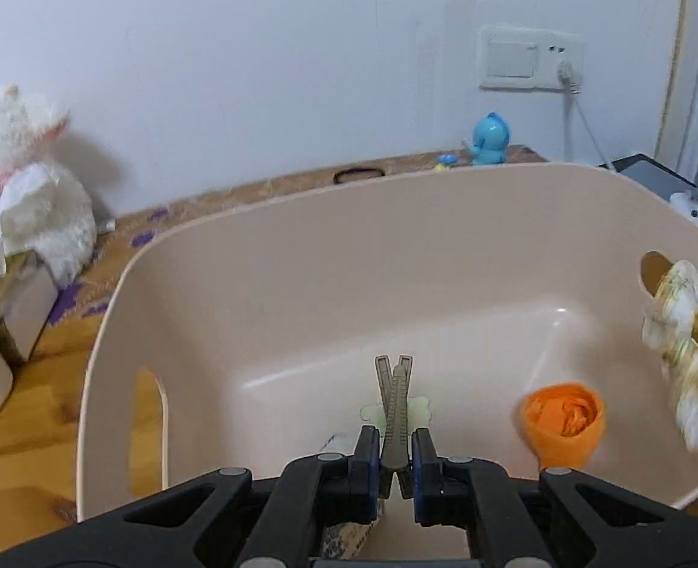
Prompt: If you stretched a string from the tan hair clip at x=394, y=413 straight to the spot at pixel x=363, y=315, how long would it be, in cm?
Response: 15.5 centimetres

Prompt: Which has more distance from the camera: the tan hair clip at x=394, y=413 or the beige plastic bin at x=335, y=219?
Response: the beige plastic bin

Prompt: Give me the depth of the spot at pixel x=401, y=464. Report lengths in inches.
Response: 5.0 inches

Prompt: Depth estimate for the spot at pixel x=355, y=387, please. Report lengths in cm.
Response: 28.5 centimetres

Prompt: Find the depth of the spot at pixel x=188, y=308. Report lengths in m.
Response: 0.251 metres

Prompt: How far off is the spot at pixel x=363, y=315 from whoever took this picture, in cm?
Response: 29.7 centimetres

